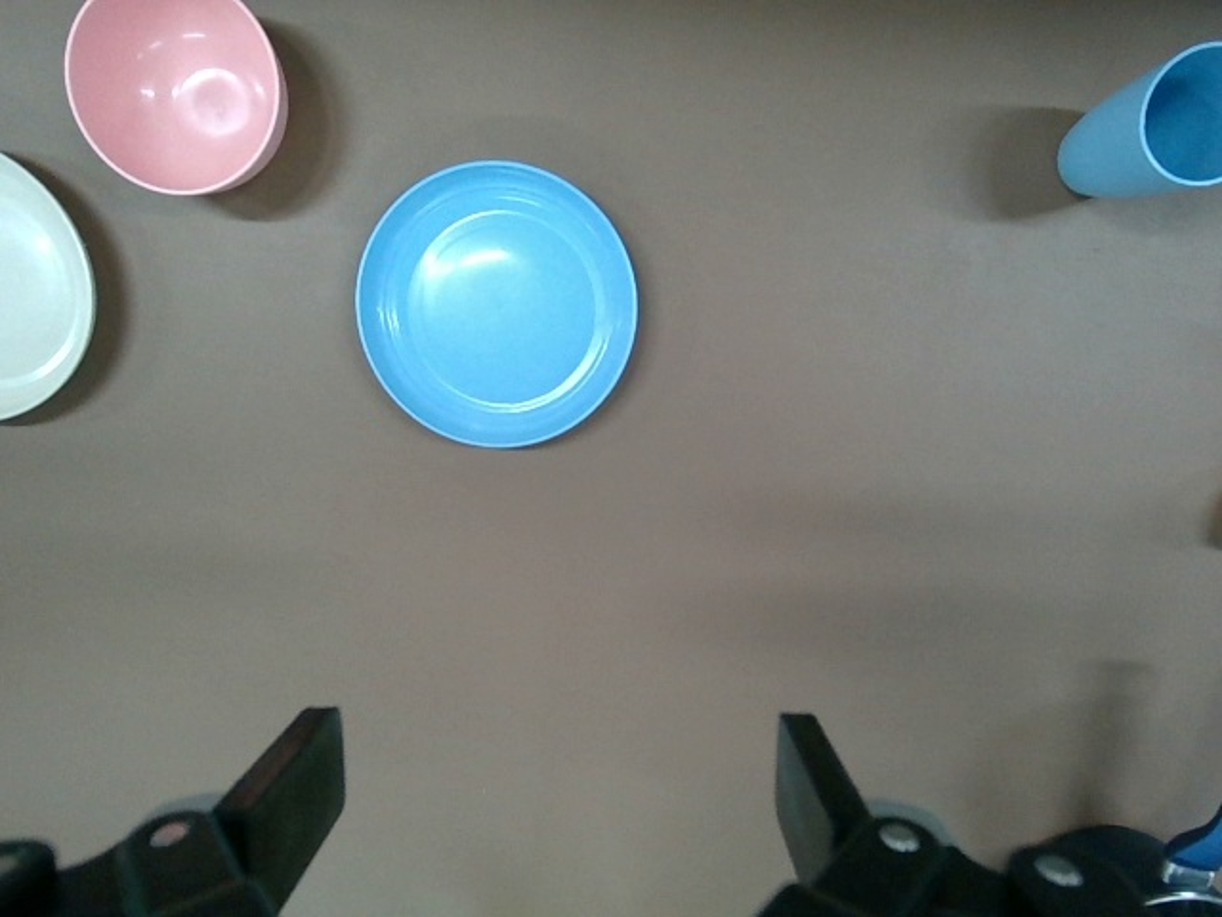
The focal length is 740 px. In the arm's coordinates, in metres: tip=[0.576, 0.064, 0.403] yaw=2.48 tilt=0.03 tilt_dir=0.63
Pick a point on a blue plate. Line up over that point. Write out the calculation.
Blue plate: pixel (493, 281)
Going straight down, the gripper lands at: (601, 462)
Offset right in the picture ≈ -0.077 m
Offset up in the picture ≈ 0.134 m
Picture right, in the arm's axes = (cos(yaw), sin(yaw)) = (cos(2.48), sin(2.48)) = (-0.789, 0.614)
Picture up, in the arm's axes = (-sin(yaw), cos(yaw)) = (-0.614, -0.789)
Move = offset right × picture right + offset up × picture up = -0.077 × (-0.789, 0.614) + 0.134 × (-0.614, -0.789) = (-0.022, -0.153) m
New position = tip + move = (0.576, 0.064) + (-0.022, -0.153) = (0.554, -0.089) m
Distance to move = √((-0.022)² + (-0.153)²) = 0.155 m
Lined up already (within 0.02 m)? 0.155 ≥ 0.02, so no
